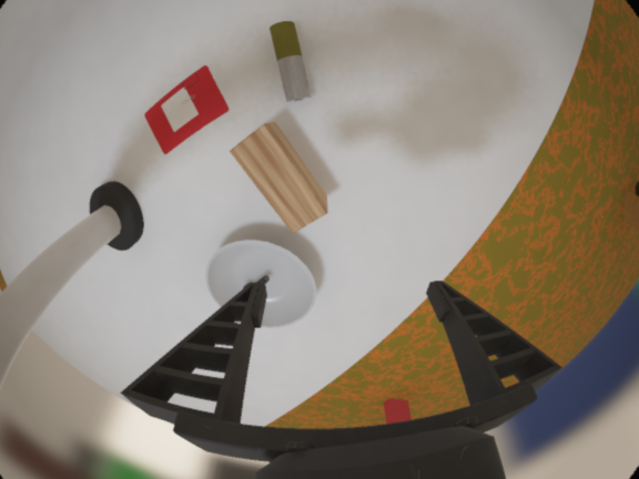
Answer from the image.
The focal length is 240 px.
Checking the card located at 185,110 against the bowl located at 256,264, the farther from the camera turns out to be the bowl.
The distance between the lens and the block located at 281,176 is 17.8 cm.
The battery located at 290,61 has a depth from the camera of 15.3 cm.
The nearer to the camera, of the surface at 403,317 and the surface at 202,13, is the surface at 202,13.
Checking the surface at 450,159 against the surface at 39,248, the one with less depth is the surface at 450,159.
